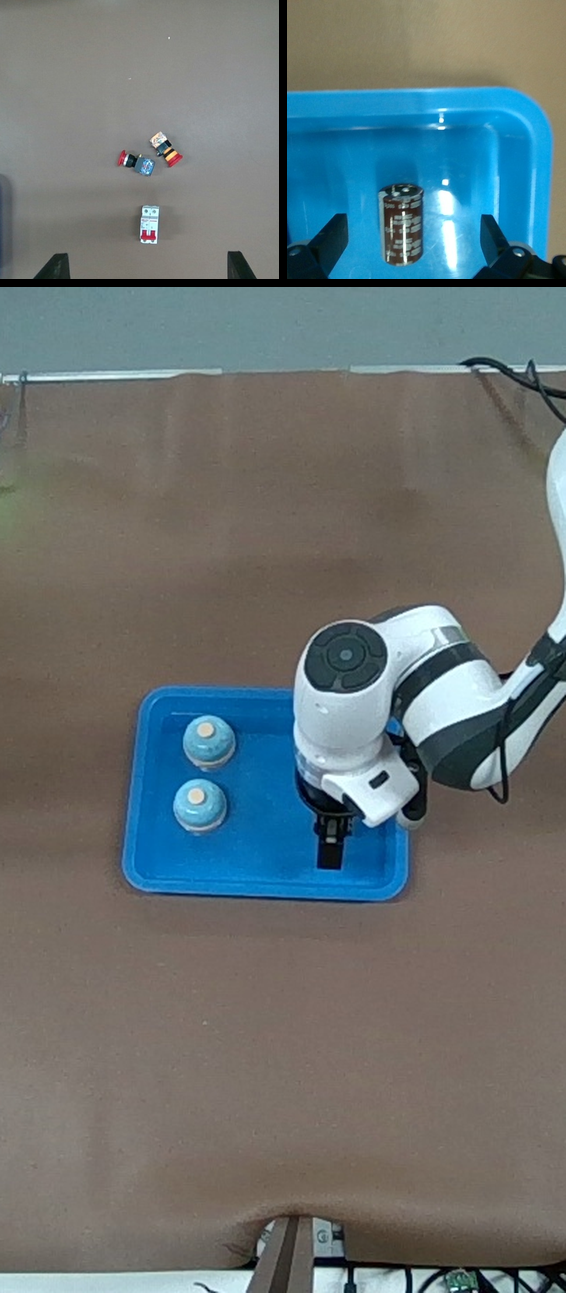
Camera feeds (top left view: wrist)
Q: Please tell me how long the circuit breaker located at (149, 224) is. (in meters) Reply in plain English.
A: The true length of the circuit breaker located at (149, 224), not its pixel size, is 0.077 meters.
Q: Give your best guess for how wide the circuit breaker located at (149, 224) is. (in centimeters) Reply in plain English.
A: The circuit breaker located at (149, 224) has a width of 3.7 centimeters.
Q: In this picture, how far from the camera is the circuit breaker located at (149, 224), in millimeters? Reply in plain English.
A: In camera coordinates, the circuit breaker located at (149, 224) has a depth of 555 millimeters.
